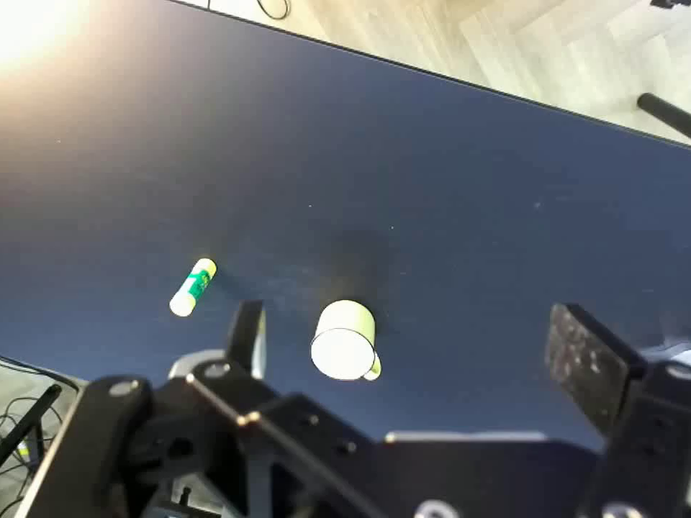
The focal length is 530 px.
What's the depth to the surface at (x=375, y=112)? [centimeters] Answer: Approximately 68.4 cm.
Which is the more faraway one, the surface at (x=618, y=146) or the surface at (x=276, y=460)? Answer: The more distant is the surface at (x=618, y=146).
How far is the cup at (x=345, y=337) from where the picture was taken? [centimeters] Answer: 74.8 cm.
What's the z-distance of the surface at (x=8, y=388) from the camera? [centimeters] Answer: It's about 211.5 cm away.
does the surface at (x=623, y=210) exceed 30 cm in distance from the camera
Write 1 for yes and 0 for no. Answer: 1
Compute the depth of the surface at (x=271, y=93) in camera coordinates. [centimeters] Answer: 68.5 cm from the camera.
